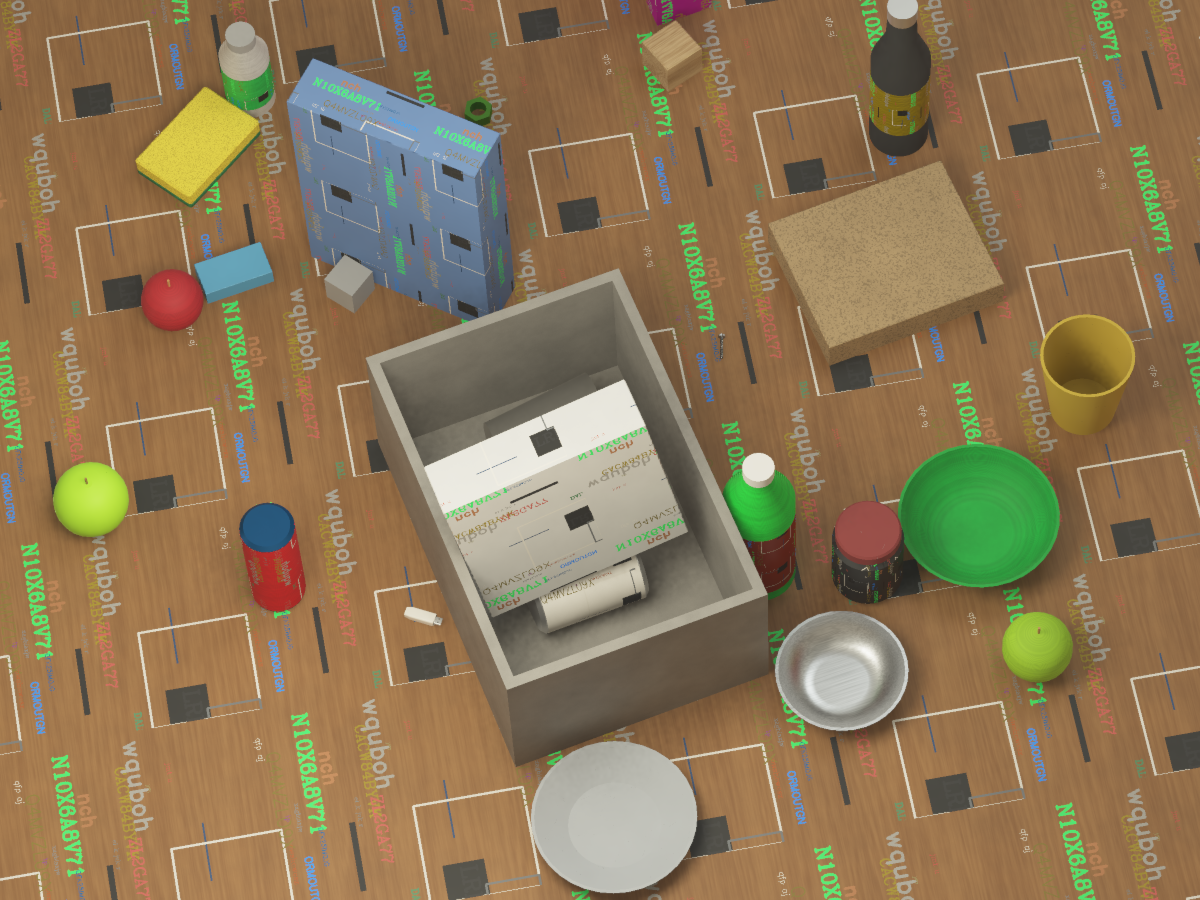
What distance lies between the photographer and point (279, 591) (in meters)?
4.986

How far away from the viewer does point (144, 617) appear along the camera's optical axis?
5.029 m

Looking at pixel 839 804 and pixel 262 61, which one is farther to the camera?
pixel 262 61

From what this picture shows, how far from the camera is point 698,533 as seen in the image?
16.477 feet

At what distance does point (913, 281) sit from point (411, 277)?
49.7 centimetres

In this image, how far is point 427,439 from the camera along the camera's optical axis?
510.9 cm

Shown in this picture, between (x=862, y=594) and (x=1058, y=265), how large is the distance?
16.92 inches

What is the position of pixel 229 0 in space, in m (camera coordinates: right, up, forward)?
(-0.383, 0.465, 5.365)

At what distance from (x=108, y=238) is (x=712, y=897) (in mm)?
946

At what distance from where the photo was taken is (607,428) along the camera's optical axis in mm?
4800

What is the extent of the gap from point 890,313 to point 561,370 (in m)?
0.330

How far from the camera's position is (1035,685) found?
16.284 ft

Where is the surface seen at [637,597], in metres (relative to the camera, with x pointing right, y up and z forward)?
(0.036, -0.142, 4.980)

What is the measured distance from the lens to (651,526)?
4911 mm

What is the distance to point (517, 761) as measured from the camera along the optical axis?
194.15 inches

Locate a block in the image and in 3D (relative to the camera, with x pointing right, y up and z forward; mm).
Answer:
(349, 284), at (-249, 164, 5159)

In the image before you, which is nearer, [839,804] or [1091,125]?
[839,804]
